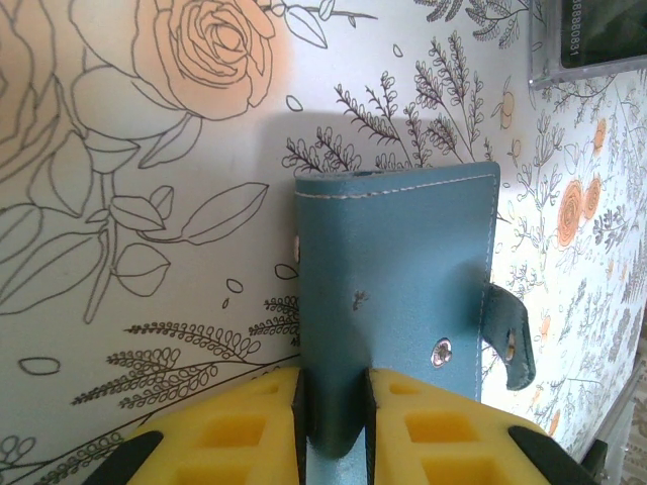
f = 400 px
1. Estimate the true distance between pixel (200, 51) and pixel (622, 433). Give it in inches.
25.5 inches
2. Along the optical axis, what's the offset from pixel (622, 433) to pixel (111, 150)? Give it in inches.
-17.1 inches
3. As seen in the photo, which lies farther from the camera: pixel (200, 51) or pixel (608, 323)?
Pixel (608, 323)
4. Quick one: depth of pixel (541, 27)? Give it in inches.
6.0 inches
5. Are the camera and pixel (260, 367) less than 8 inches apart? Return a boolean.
True
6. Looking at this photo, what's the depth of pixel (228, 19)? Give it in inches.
2.8 inches
